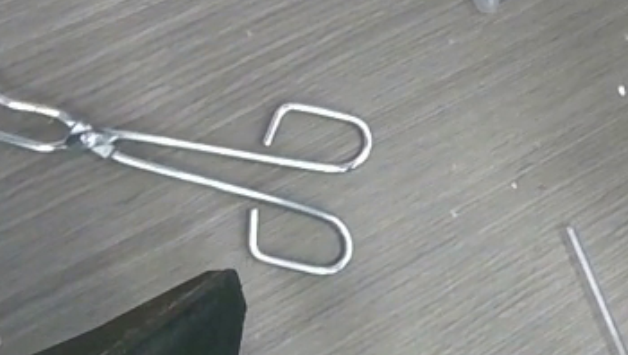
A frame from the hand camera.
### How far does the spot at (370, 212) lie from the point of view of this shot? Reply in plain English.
The photo places the spot at (370, 212) at a depth of 14.6 in.

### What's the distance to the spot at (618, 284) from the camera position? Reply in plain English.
The distance from the camera to the spot at (618, 284) is 15.0 in.

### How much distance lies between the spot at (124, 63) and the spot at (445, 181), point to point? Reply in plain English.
Between the spot at (124, 63) and the spot at (445, 181), the distance is 6.1 in.

